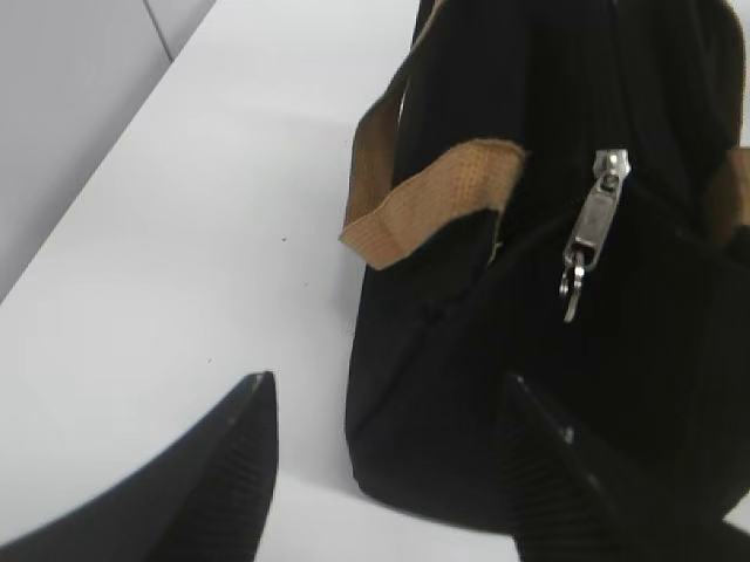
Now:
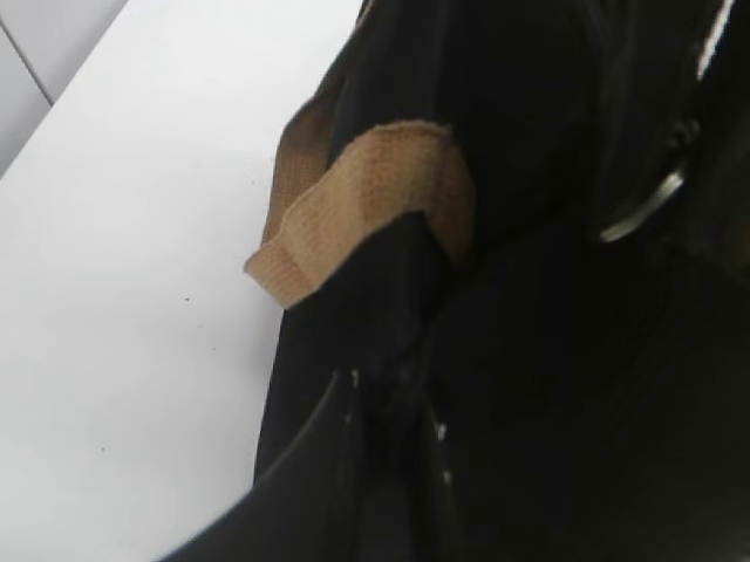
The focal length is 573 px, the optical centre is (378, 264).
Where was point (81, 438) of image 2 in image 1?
[180, 343]
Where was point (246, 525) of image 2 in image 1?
on the gripper
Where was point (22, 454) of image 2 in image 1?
[132, 352]
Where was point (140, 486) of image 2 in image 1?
[227, 386]
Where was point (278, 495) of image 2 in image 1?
on the gripper
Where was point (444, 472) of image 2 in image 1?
on the gripper
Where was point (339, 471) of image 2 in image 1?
on the gripper
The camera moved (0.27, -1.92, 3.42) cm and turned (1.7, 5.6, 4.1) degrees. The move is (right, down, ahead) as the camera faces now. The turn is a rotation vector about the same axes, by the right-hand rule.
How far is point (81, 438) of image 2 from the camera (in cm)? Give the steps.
Same point in image 1: (180, 343)
Lens distortion: small
Without the rotation = (180, 343) rotated by (-1.7, -5.6, -4.1) degrees = (121, 381)
Parallax in y = 381 - 438 = -57 px
Pixels from centre = 381 - 264 = 117 px
Depth = (focal length × move down - pixels from centre × move ahead) / parallax = (573 × (-1.92) - 117 × 3.42) / (-57) = (-1100.16 - 400.14) / (-57) = -1500.3 / (-57) = 26.3 cm
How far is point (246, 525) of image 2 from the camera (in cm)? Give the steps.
Same point in image 1: it moves with the camera, so can't triangulate
Estimated depth ≈ 6.8 cm
